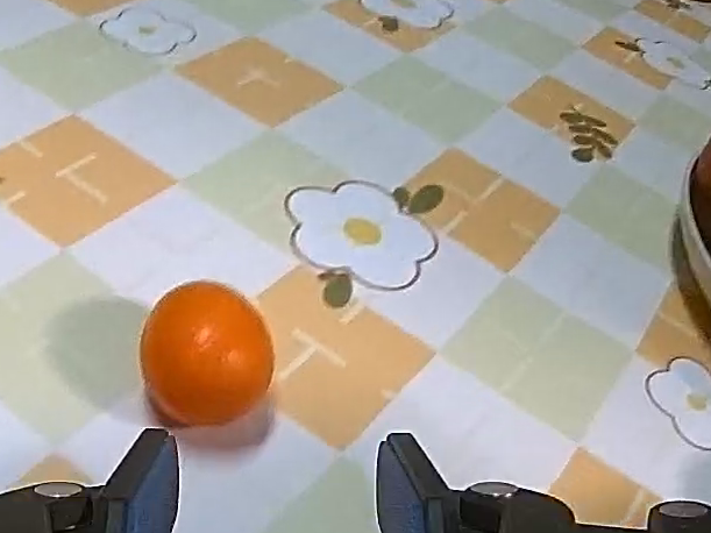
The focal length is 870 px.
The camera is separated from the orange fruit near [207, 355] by 22.0 cm.
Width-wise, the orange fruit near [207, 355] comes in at 3.5 cm.
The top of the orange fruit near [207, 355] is 3.3 cm above the table.
